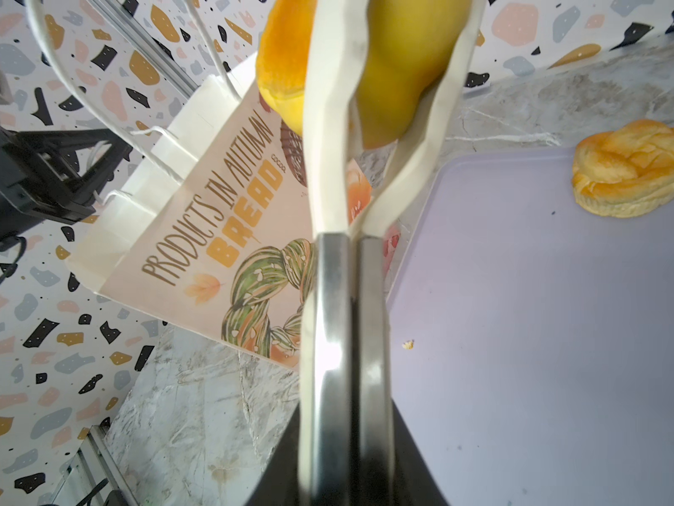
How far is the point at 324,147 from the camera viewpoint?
0.068 m

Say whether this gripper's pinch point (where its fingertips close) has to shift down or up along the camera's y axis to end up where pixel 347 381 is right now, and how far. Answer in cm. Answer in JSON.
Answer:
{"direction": "up", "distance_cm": 2.2}

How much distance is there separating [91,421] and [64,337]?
7.30 inches

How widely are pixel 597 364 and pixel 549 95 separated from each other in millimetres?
335

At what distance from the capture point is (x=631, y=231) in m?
0.251

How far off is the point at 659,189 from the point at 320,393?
33.0 cm

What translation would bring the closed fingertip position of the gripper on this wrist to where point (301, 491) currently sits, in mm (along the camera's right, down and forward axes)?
(-9, -3, -35)

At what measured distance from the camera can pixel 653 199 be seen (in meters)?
0.236

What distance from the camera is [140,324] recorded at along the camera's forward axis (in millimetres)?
692

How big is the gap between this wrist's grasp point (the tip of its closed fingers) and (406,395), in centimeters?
23.0

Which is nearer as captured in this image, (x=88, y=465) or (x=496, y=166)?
(x=496, y=166)

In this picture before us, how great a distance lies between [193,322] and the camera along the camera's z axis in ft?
0.638

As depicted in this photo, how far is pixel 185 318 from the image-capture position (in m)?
0.190

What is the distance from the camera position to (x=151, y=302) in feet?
0.574

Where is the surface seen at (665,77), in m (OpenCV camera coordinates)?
(0.366, -0.183, 0.301)

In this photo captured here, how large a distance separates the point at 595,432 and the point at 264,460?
13.37 inches

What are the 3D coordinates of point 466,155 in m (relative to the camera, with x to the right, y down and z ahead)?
(0.189, -0.133, 0.405)

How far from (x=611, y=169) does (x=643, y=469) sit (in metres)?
0.219

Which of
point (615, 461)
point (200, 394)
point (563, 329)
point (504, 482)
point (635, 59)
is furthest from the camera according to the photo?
point (200, 394)

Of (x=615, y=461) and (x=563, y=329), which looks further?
(x=563, y=329)

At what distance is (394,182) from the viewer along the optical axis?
0.079 m

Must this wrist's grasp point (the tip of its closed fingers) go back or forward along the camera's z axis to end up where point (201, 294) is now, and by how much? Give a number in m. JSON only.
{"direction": "forward", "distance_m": 0.100}

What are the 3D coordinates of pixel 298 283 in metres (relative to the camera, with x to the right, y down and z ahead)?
(-0.034, 0.026, 0.258)

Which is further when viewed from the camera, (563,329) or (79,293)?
(79,293)

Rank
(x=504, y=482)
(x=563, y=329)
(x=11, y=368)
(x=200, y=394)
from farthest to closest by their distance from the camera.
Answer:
(x=11, y=368), (x=200, y=394), (x=563, y=329), (x=504, y=482)

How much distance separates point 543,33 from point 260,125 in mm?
450

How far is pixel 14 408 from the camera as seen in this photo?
1.796 ft
